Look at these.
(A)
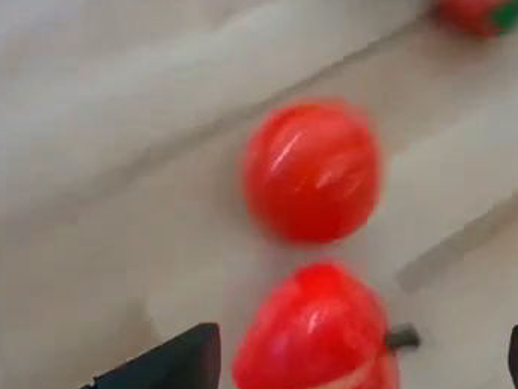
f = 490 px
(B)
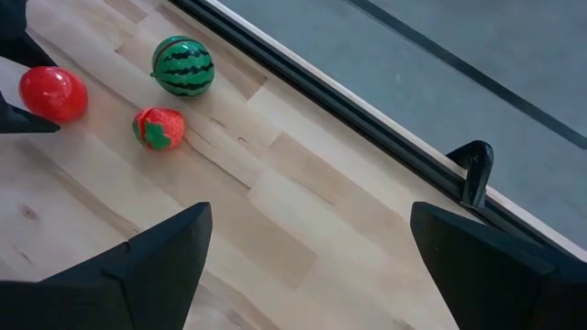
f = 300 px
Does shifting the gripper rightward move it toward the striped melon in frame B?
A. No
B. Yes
A. No

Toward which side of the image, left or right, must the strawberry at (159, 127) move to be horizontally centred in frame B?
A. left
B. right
B. right

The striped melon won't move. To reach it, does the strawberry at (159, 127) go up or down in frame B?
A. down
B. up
B. up

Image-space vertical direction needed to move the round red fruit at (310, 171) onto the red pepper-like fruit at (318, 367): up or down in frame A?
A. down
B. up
A. down

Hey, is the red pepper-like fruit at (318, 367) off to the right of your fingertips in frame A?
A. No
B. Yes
A. No

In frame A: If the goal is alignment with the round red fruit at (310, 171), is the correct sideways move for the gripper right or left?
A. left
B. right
A. left

